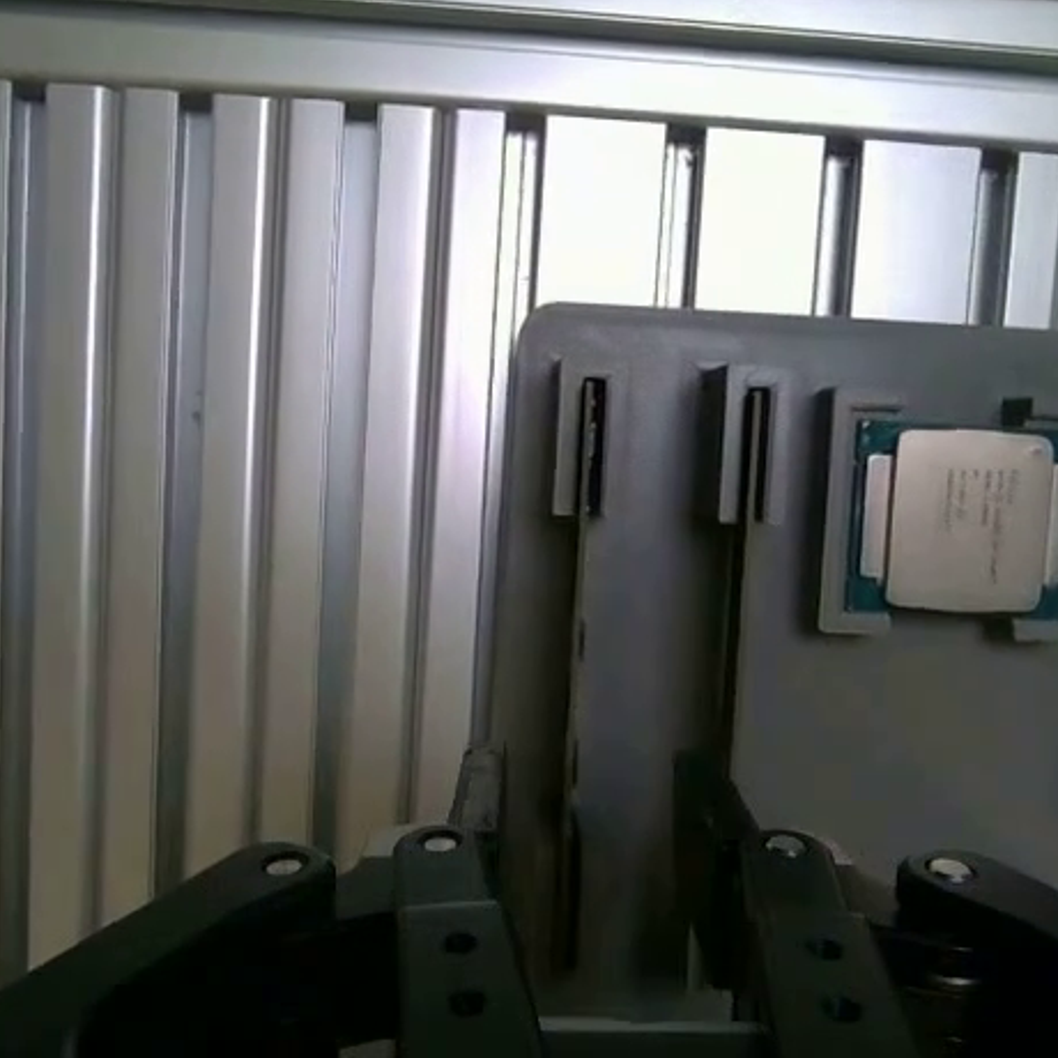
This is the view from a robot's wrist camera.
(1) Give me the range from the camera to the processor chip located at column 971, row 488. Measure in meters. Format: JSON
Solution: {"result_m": 0.208}
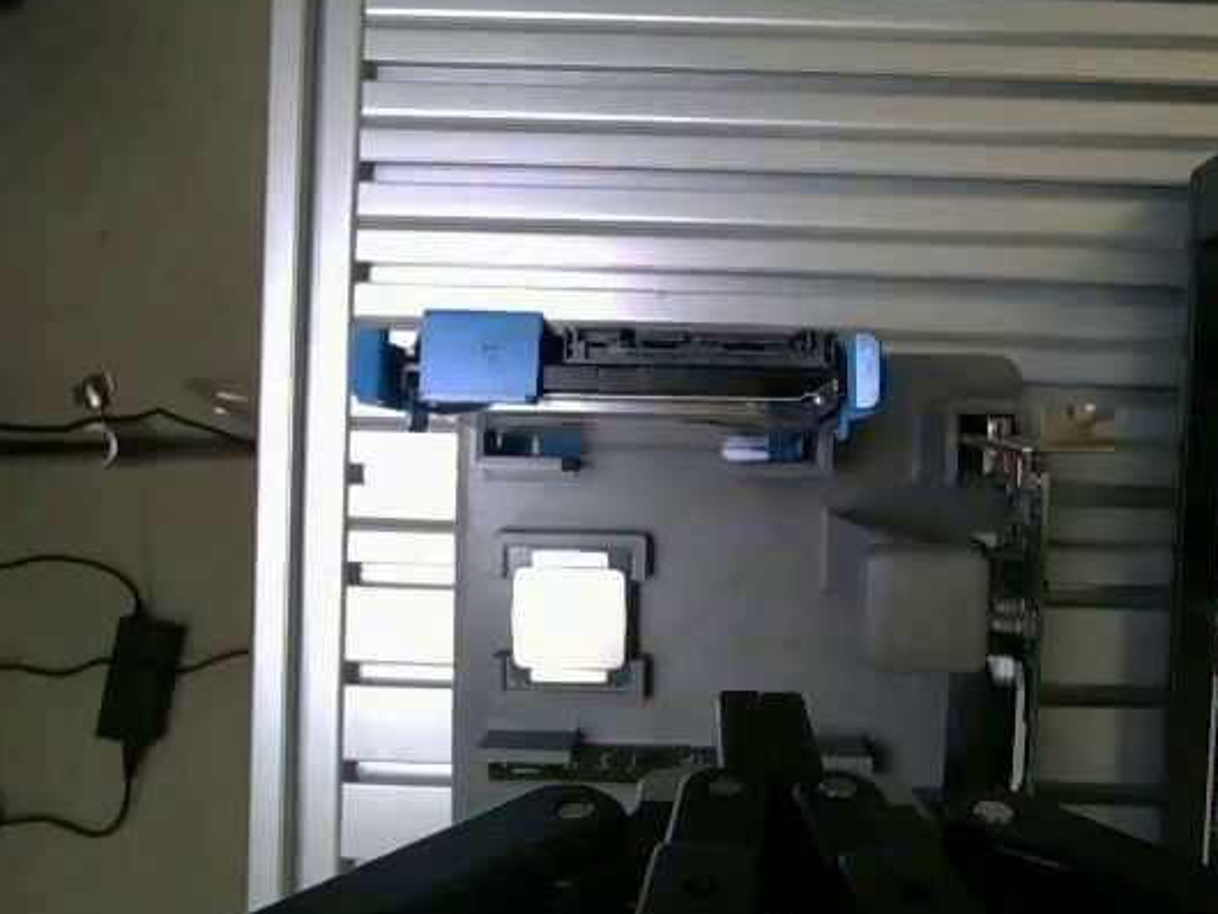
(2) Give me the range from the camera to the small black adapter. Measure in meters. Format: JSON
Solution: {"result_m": 1.197}
